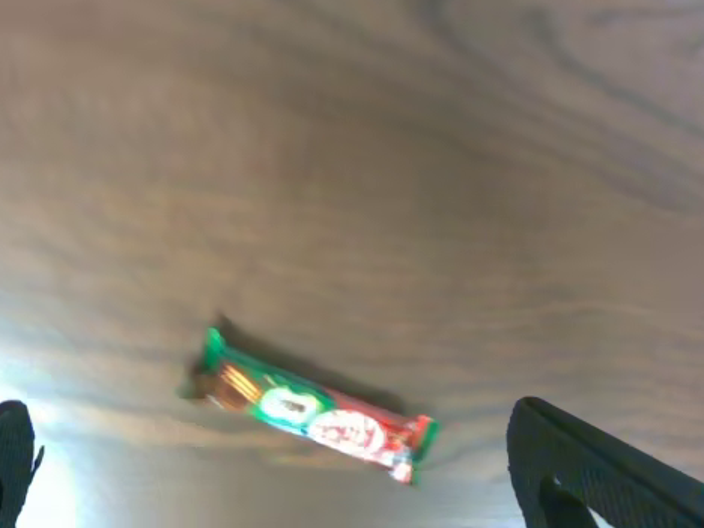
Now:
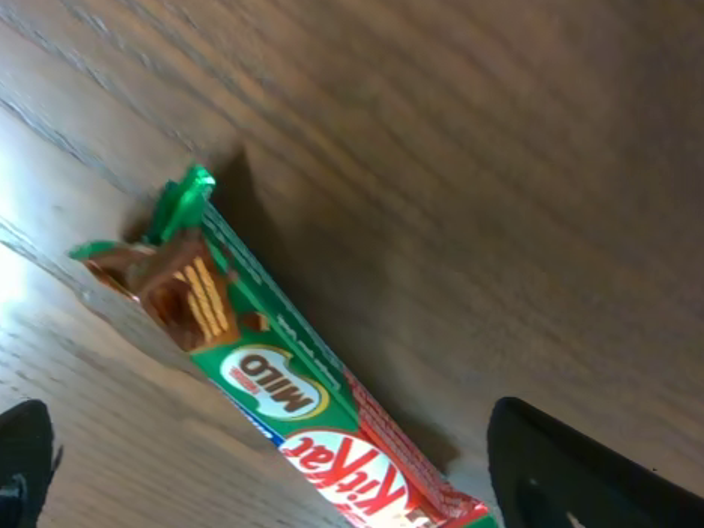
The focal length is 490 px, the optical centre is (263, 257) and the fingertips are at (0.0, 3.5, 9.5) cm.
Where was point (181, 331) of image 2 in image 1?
[238, 405]
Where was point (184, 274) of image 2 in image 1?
[226, 377]
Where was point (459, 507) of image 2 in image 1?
[411, 421]
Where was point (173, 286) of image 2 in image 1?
[225, 384]
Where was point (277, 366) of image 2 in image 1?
[286, 397]
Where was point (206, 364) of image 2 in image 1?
[256, 414]
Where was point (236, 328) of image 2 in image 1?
[260, 388]
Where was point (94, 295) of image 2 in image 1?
[188, 414]
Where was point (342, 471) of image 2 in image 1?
[342, 432]
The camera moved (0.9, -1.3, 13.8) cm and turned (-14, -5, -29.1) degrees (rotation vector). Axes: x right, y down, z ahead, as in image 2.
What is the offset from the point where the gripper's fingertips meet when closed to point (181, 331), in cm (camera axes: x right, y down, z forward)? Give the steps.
Same point in image 1: (238, 405)
Lens distortion: small
Without the rotation = (238, 405) rotated by (14, 5, 29.1) degrees = (243, 267)
Shift in y = 267 - 331 = -64 px
Pixels from centre = 267 - 257 = 10 px
Depth = (focal length * move down - pixels from centre * move ahead) / shift = (490 * (-1.3) - 10 * 13.8) / (-64) = (-637 - 138) / (-64) = -775 / (-64) = 12.1 cm
Right of the camera = (x - centre x) * depth / focal length = (181 - 263) * 12.1 / 490 = -2.0 cm
Down from the camera = (y - centre y) * depth / focal length = (331 - 257) * 12.1 / 490 = 1.8 cm
Offset = (right, down, depth) - fingertips = (-2.0, 1.8, 12.1) - (0.0, 3.5, 9.5) = (-2.0, -1.7, 2.6) cm
If I closed now, would that point be between the fingertips? no
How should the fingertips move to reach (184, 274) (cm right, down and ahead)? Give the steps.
Same point in image 1: (226, 377)
Lens distortion: small
Without the rotation = (226, 377) rotated by (14, 5, 29.1) degrees = (245, 238)
Shift in x = 245 - 184 = 61 px
Pixels from centre = 245 - 263 = -18 px
Depth = (focal length * move right - pixels from centre * move ahead) / shift = (490 * 0.9 - (-18) * 13.8) / 61 = (441 - (-248.4)) / 61 = 689.4 / 61 = 11.3 cm
Right of the camera = (x - centre x) * depth / focal length = (184 - 263) * 11.3 / 490 = -1.8 cm
Down from the camera = (y - centre y) * depth / focal length = (274 - 257) * 11.3 / 490 = 0.4 cm
Offset = (right, down, depth) - fingertips = (-1.8, 0.4, 11.3) - (0.0, 3.5, 9.5) = (-1.8, -3.1, 1.8) cm
If I closed now, would that point be between the fingertips? no
